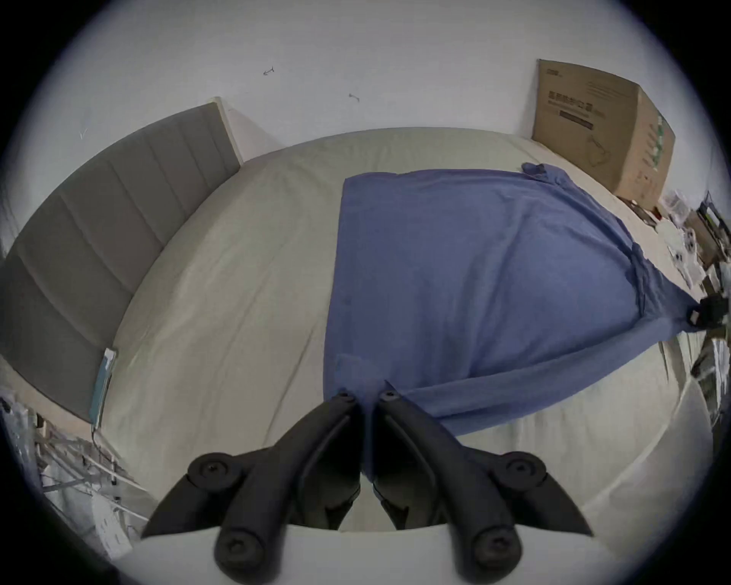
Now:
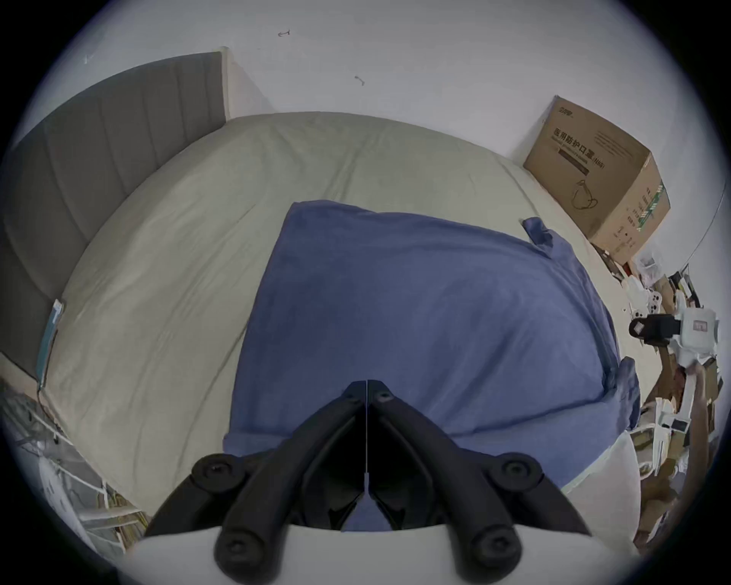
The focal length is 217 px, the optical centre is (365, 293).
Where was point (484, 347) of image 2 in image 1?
[540, 318]
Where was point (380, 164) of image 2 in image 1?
[399, 171]
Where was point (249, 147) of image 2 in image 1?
[272, 183]
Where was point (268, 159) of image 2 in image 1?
[294, 190]
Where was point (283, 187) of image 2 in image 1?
[316, 211]
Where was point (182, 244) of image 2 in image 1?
[233, 279]
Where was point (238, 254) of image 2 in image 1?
[290, 277]
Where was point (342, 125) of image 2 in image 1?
[352, 144]
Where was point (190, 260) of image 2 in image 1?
[244, 291]
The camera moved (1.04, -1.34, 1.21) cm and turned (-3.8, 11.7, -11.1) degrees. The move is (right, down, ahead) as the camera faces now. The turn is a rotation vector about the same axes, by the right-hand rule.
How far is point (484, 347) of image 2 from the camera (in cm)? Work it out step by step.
In image 1: (540, 318)
Lens distortion: too large to triangulate
Depth ~ 20.2 cm
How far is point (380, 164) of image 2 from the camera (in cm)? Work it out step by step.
In image 1: (399, 171)
Lens distortion: too large to triangulate
Depth ~ 40.0 cm
